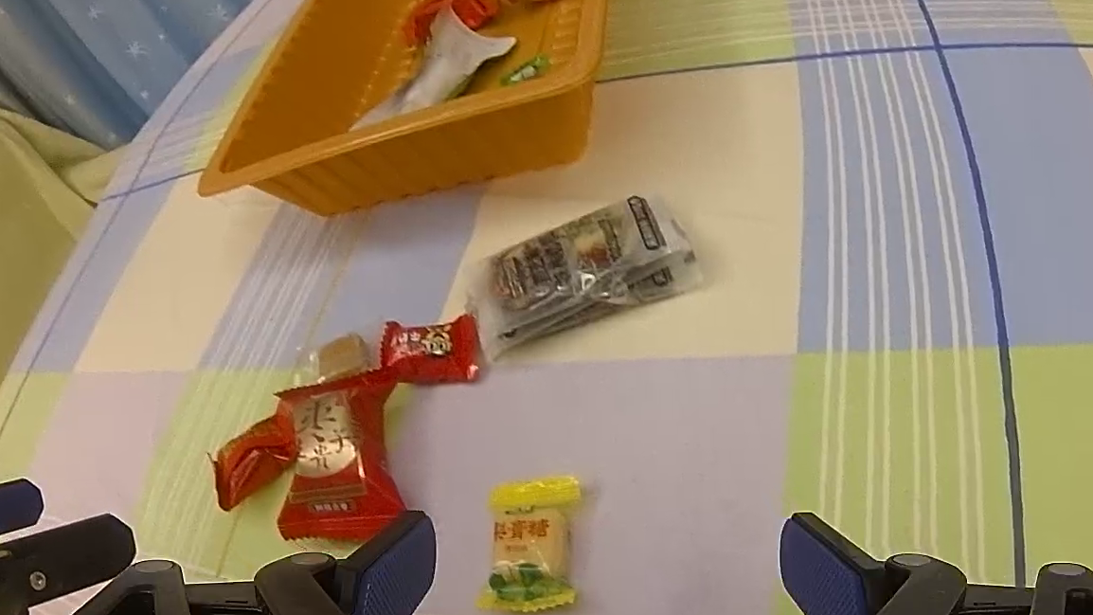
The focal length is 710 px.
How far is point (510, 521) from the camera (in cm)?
22.1
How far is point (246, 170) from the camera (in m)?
0.30
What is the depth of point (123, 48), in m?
0.95
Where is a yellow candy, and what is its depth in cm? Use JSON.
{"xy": [530, 543], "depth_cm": 21.3}
